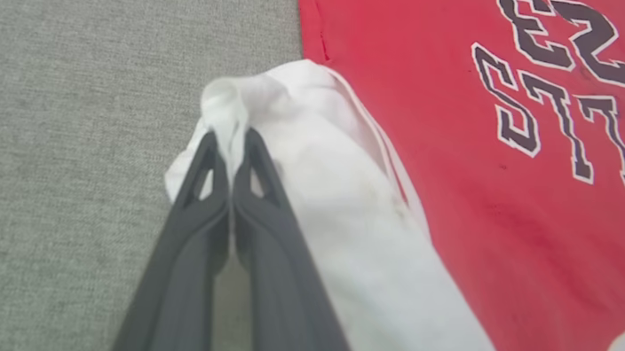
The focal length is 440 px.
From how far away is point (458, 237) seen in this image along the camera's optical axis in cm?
19.0

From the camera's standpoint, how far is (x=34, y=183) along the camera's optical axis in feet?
0.485

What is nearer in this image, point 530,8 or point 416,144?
point 416,144

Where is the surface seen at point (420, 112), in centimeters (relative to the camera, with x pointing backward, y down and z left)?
(-22.2, -3.2, -5.3)

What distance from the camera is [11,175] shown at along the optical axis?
14.6cm

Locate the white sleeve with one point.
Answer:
(304,159)

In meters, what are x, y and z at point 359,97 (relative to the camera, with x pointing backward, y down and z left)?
(-0.208, -0.037, -0.022)

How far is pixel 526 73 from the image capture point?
268 mm

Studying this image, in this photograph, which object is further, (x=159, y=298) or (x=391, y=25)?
(x=391, y=25)

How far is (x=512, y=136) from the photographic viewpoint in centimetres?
23.4

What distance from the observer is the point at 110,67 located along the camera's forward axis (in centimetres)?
17.7

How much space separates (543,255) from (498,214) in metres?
0.024

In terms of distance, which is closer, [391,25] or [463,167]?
[463,167]

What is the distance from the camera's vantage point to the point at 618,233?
224 millimetres

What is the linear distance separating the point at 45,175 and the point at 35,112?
2.9 centimetres

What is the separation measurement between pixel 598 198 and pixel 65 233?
24.0cm

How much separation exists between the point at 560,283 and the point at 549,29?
0.613ft

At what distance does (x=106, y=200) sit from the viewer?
6.07 inches
